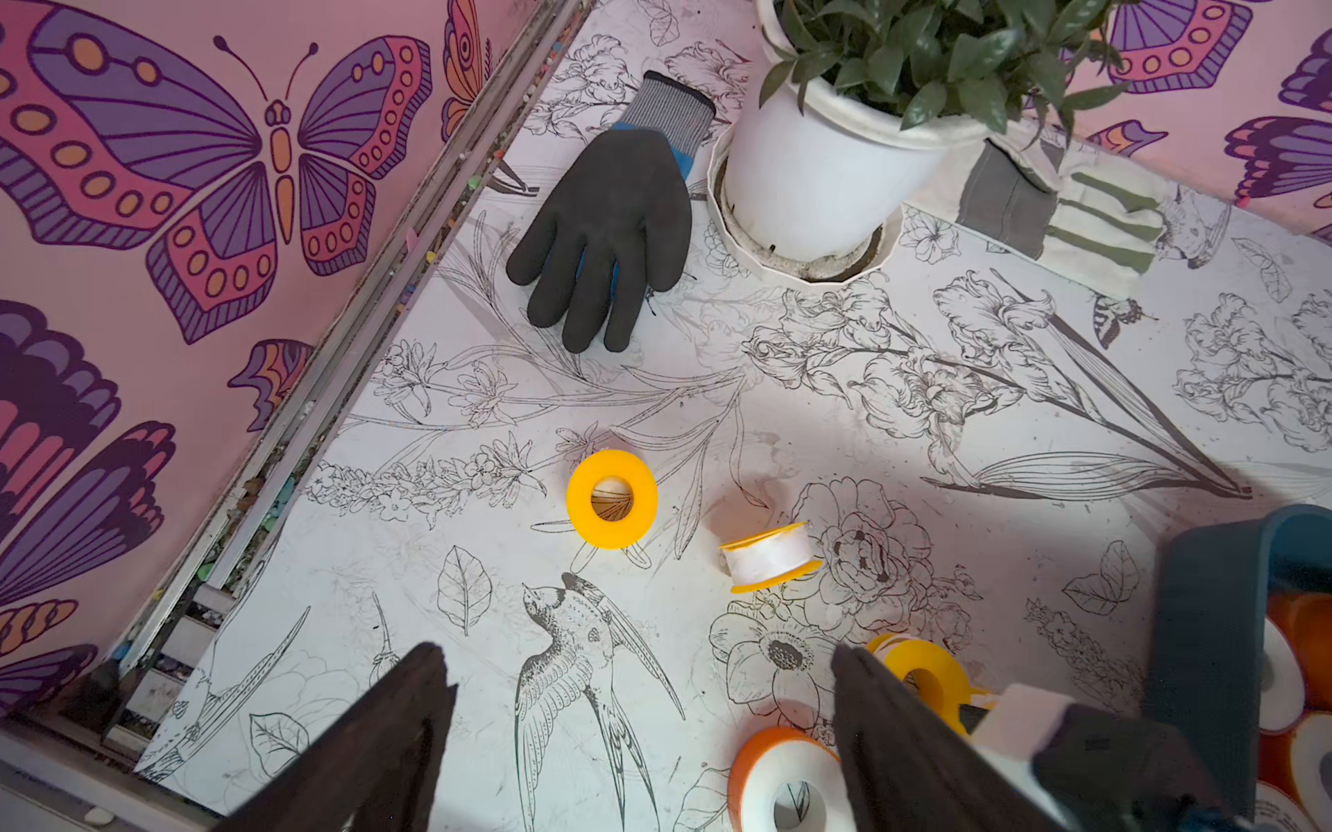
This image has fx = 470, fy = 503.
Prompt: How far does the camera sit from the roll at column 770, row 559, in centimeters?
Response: Roughly 26.9 centimeters.

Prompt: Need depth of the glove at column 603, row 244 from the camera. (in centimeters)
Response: About 34.7 centimeters from the camera.

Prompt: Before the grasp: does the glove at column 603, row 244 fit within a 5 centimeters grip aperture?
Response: No.

